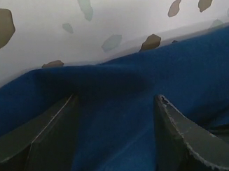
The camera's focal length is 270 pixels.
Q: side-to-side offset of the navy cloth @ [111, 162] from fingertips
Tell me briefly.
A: Close to 0.4 cm to the left.
